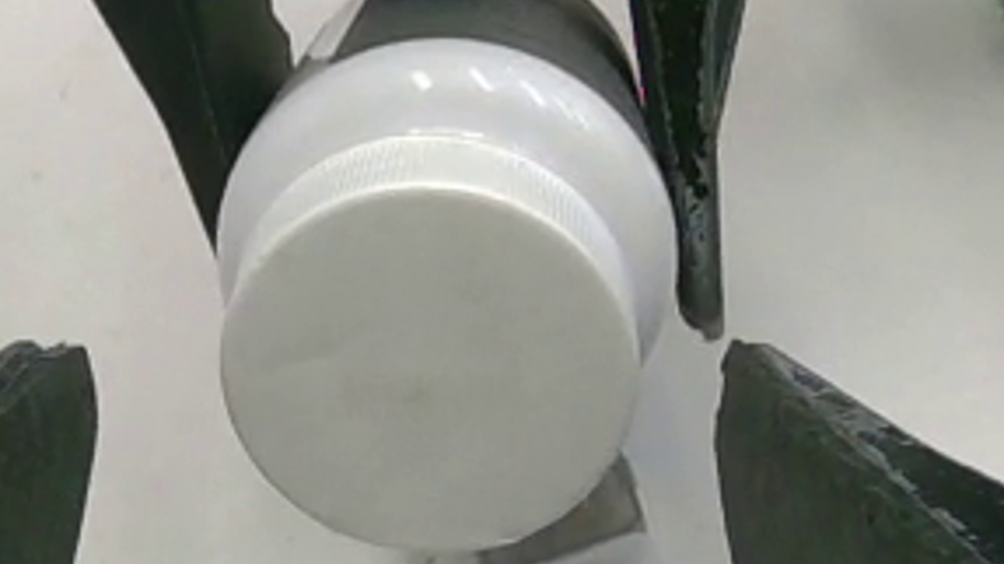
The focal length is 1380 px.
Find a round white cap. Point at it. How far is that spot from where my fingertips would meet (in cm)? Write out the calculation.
Where the fingertips would meet: at (397, 380), depth ≈ 14.9 cm
Round white cap: at (432, 313), depth ≈ 12.4 cm
Ahead = object depth − fingertip depth = 12.4 − 14.9 = -2.5 cm
Right of the fingertips ≈ 0.3 cm
Down from the fingertips ≈ -0.9 cm
Distance = √(ahead² + right² + down²) = √((-2.5)² + 0.3² + (-0.9)²) = 2.7 cm
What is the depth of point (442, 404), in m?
0.127
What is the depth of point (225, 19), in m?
0.176
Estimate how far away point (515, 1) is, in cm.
16.7
